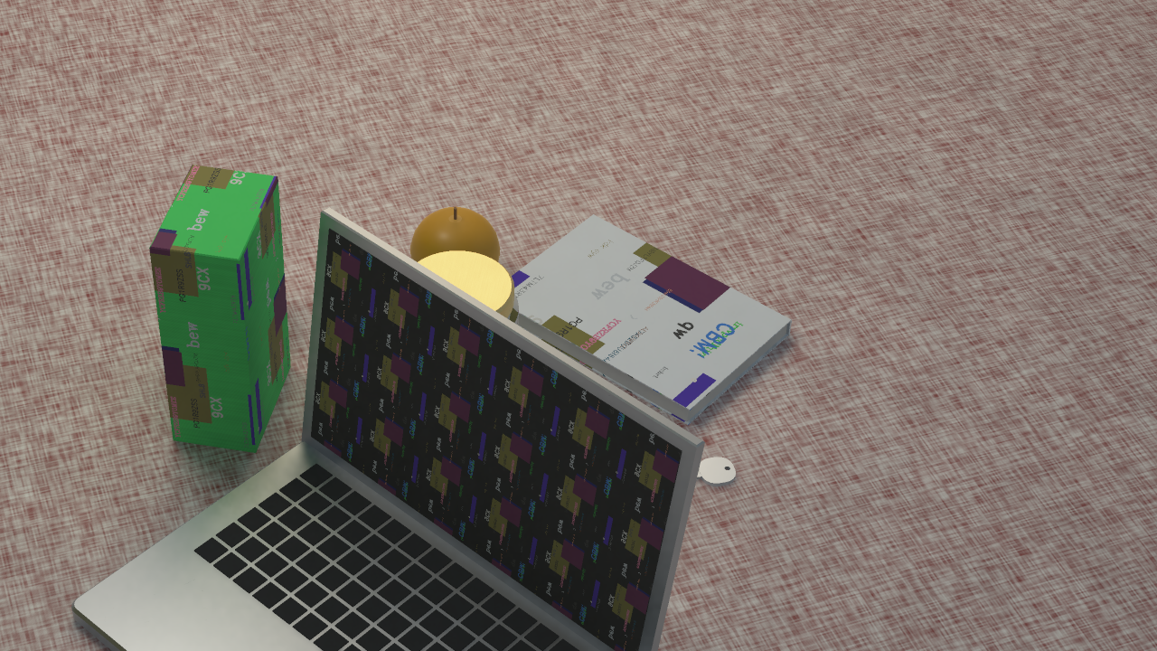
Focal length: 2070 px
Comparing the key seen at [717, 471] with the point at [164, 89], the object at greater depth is the point at [164, 89].
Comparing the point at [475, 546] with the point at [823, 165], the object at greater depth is the point at [823, 165].
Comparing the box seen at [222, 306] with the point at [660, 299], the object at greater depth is the point at [660, 299].
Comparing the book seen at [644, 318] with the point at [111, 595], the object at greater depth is the book seen at [644, 318].
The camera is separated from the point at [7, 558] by 1.37m.
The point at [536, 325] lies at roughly 1.55m from the camera.
